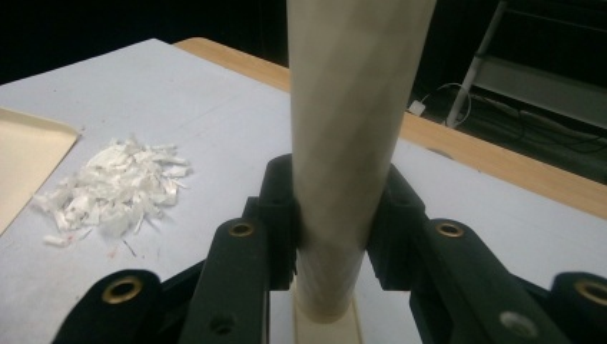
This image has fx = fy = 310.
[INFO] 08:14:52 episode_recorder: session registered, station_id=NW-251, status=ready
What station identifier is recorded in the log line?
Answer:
The recorded station identifier is NW-251.
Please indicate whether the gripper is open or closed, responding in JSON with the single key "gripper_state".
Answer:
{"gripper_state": "closed"}
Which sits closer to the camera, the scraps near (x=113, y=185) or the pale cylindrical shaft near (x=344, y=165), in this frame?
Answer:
the pale cylindrical shaft
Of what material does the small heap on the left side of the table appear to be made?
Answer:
Shredded white paper, apparently.
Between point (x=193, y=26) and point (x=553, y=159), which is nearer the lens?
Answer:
point (x=193, y=26)
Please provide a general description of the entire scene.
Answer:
A dark gripper is positioned around a pale, upright cylindrical object above a light-coloured table with a wood-toned edge. A heap of white scraps lies on the left side of the table, beside a cream-coloured, flat object that is partly out of view. The background is dark, with a white cable and a pale slanted structure visible at the right.
